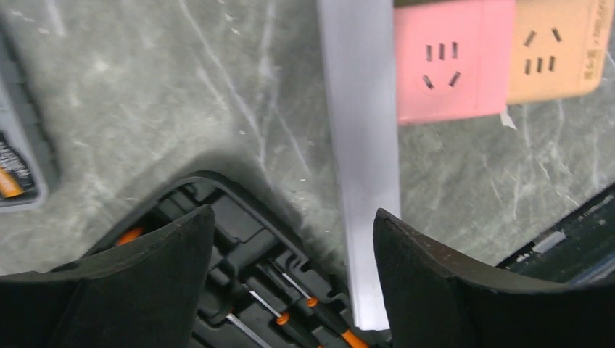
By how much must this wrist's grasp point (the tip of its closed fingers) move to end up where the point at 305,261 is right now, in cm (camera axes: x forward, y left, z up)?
(8.1, -0.5, -4.5)

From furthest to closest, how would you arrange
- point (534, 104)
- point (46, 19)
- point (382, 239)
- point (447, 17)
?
point (534, 104) > point (46, 19) > point (447, 17) > point (382, 239)

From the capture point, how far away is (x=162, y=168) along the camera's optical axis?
0.759 ft

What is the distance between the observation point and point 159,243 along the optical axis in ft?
0.311

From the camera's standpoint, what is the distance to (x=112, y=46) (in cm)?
20.1

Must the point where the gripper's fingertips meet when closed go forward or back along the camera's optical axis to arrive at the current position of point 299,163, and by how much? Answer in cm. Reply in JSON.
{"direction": "forward", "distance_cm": 8.9}

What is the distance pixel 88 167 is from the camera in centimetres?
22.6

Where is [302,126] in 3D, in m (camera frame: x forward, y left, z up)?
(0.229, 0.003, 0.036)

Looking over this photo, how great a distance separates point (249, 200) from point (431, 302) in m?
0.160

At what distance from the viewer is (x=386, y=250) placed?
0.126 meters

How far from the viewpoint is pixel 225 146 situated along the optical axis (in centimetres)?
23.0

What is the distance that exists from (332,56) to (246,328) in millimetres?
224

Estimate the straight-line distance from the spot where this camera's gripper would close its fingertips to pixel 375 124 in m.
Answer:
0.058

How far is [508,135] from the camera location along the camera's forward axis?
0.244 m

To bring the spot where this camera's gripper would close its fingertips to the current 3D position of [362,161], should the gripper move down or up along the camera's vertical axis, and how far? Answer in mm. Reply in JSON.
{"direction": "up", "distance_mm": 25}

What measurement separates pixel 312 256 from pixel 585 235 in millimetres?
249

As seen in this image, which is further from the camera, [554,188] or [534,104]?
[554,188]

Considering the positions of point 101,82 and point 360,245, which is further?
point 101,82

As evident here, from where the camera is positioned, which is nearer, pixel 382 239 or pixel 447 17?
pixel 382 239

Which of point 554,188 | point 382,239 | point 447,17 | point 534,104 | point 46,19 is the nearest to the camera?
point 382,239

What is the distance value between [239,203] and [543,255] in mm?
280

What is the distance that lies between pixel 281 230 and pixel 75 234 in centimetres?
16.5

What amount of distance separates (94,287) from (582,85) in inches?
9.28

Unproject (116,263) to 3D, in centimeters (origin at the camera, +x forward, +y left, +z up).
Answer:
(7.9, 4.8, -2.2)

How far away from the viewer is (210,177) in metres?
0.212

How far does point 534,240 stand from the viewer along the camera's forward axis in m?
0.281

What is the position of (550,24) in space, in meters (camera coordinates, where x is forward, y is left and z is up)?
(0.161, -0.127, 0.079)
